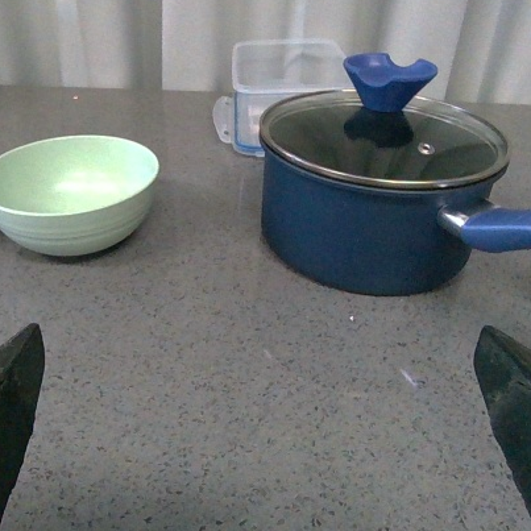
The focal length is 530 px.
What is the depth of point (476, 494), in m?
0.232
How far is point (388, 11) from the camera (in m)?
0.683
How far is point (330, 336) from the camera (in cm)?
31.7
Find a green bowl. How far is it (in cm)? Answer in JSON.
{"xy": [69, 195], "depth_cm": 44.1}
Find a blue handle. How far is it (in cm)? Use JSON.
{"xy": [385, 86], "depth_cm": 33.6}
